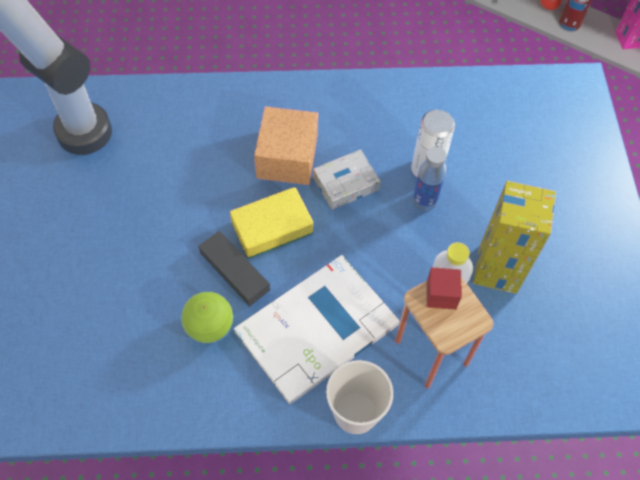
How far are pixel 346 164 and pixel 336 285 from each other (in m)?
0.218

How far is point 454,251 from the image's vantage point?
42.88 inches

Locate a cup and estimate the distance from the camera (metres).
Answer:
[359, 395], 1.137 metres

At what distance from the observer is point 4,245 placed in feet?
4.105

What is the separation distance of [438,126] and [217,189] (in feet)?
1.248

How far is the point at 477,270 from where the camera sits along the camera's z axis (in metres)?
1.205

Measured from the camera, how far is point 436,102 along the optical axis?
1.404 metres

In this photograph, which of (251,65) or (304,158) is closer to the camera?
(304,158)

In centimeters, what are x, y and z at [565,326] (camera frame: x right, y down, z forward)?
(37.8, 13.3, 119.8)

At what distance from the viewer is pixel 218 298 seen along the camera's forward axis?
114.5cm

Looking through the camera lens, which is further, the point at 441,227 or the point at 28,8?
the point at 441,227

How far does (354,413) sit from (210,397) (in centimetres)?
21.1

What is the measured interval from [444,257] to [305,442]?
32.9 cm

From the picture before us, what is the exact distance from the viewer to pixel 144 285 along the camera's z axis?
1221mm

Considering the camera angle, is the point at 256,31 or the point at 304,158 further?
the point at 256,31

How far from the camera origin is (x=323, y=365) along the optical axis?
114.7 cm

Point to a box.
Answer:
[286, 145]

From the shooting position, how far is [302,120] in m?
1.296

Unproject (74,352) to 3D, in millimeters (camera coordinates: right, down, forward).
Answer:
(-367, 168, 1166)
